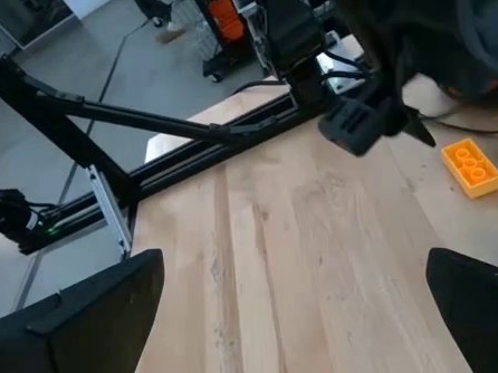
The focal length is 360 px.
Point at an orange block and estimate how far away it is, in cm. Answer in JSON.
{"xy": [479, 178], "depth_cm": 36.2}
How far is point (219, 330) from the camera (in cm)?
41.8
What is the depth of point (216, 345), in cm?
40.7
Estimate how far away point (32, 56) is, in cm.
529.1
